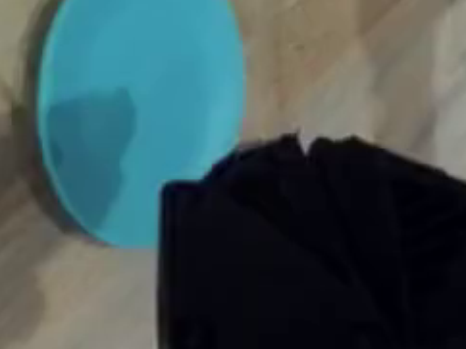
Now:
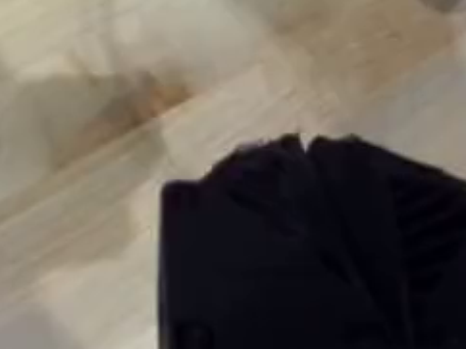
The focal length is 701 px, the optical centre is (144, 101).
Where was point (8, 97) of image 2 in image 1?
out of view
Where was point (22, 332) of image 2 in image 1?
out of view
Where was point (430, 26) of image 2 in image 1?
[327, 38]
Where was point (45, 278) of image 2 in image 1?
out of view
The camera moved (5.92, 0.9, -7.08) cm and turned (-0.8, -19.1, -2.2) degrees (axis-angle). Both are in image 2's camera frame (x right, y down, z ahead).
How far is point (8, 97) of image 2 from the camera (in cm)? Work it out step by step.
In image 1: out of view, so can't triangulate
Estimated depth ≈ 28.7 cm
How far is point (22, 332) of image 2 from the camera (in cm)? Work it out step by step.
In image 1: out of view, so can't triangulate
Estimated depth ≈ 30.1 cm
